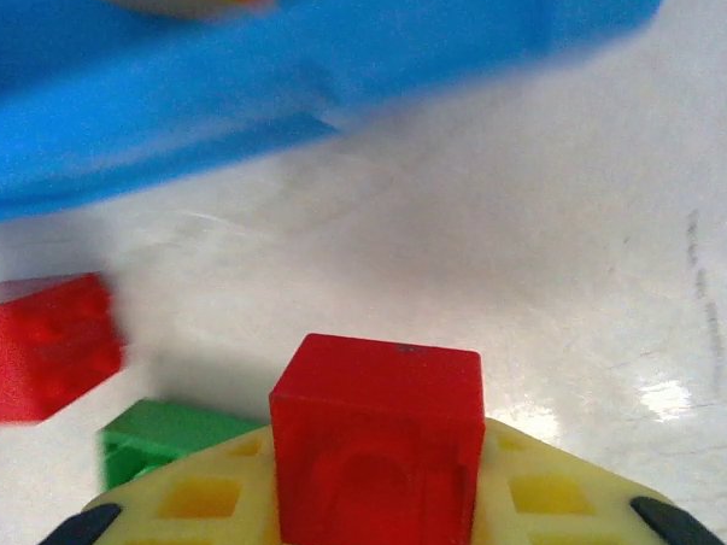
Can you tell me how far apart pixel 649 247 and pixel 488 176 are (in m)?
0.041

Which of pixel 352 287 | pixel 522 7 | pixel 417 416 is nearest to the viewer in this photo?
pixel 417 416

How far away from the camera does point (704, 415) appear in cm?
11.8

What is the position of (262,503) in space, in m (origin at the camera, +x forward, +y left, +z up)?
(0.063, 0.014, -0.031)

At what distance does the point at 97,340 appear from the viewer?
134 mm

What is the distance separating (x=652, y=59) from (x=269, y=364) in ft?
0.397

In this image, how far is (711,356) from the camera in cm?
11.4

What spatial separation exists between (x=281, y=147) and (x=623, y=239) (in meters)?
0.086

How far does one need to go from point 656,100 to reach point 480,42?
40 mm

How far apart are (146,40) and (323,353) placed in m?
0.097

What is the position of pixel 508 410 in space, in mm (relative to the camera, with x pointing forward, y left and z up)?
(127, -39, -37)

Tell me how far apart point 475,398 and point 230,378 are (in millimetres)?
96

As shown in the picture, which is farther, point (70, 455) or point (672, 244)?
point (70, 455)

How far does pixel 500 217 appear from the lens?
0.115 m

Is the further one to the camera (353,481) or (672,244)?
(672,244)

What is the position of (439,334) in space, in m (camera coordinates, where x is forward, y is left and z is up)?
(0.125, -0.020, -0.016)

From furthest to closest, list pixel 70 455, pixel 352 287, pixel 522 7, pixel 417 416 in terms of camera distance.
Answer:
pixel 70 455
pixel 352 287
pixel 522 7
pixel 417 416

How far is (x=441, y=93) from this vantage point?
110 millimetres

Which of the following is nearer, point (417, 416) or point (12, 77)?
point (417, 416)

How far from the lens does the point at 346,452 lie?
0.065 m

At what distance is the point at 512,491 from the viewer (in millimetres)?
72

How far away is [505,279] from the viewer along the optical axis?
11.8 cm

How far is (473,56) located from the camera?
0.106 m
